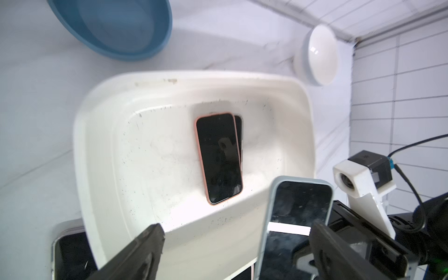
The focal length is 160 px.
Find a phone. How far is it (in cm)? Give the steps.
Location: (215, 127)
Edges: (213, 113), (226, 199)
Apparent size = √((226 − 213)² + (199 − 113)²) = 87 px
Actual size ≈ 14.9 cm
Distance from the camera = focal length × actual size / apparent size = 160 × 14.9 / 87 = 27.4 cm
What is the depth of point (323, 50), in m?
0.38
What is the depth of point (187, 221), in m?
0.28
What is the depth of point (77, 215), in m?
0.20
